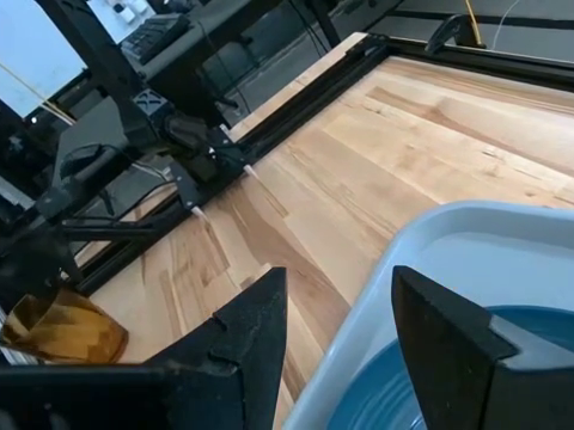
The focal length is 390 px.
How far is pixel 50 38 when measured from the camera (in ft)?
8.442

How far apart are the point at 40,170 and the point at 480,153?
358.4 centimetres

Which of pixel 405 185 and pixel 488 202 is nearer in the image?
pixel 488 202

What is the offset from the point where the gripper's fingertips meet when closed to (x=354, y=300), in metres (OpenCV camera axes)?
(0.047, 0.061, 0.253)

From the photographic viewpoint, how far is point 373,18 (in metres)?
3.121

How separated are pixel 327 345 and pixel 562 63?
388 millimetres

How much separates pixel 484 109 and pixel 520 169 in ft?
0.371

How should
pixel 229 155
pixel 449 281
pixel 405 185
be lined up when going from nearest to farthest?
pixel 449 281 < pixel 405 185 < pixel 229 155

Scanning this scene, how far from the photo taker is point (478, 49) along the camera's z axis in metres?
0.504

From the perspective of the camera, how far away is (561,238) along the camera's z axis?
0.934 feet

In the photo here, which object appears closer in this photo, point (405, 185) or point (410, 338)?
point (410, 338)

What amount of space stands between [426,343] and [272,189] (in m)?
0.495

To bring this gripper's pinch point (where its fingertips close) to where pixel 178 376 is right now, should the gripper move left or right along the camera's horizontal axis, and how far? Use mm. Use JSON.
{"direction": "left", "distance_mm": 27}

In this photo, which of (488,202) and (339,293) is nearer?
(488,202)

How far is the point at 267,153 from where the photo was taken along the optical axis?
650mm

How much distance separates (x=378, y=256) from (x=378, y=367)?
12.2 centimetres

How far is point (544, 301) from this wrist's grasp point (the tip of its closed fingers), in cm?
23.9

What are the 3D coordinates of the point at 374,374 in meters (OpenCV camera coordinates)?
(0.066, 0.119, 0.285)

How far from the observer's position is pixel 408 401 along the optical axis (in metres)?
0.267

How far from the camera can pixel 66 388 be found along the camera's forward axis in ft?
0.116

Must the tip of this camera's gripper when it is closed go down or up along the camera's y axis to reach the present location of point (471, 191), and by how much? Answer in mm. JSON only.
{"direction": "up", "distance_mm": 42}

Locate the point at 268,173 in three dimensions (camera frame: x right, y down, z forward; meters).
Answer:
(-0.028, -0.064, 0.605)

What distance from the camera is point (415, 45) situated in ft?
1.964

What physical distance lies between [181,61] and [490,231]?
79.2 cm

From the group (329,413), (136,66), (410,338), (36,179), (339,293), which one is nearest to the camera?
(410,338)

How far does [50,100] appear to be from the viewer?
8.977 ft

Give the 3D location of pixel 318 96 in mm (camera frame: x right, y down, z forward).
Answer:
(55, -202, 656)
